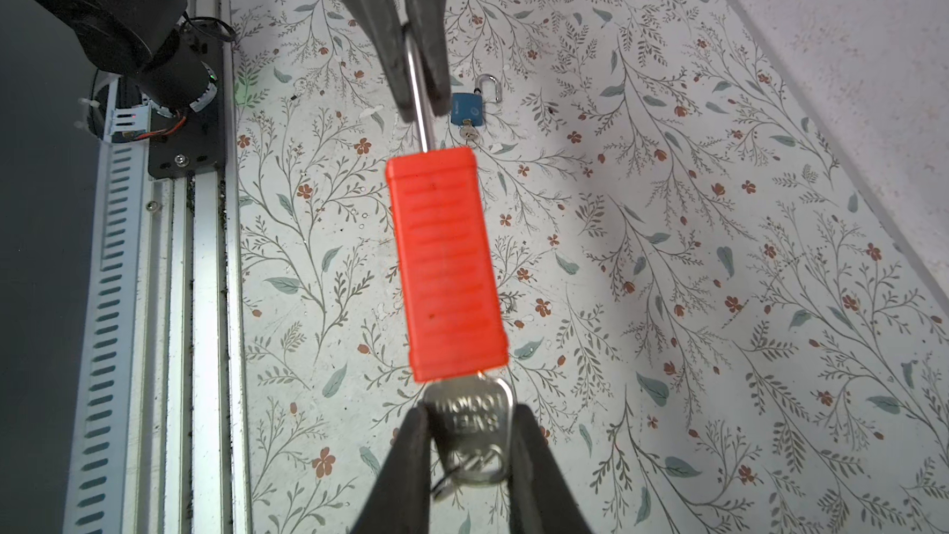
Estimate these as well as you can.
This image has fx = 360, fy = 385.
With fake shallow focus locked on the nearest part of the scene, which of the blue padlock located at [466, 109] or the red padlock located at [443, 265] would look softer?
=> The blue padlock
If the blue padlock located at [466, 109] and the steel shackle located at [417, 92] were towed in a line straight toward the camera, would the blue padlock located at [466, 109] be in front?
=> No
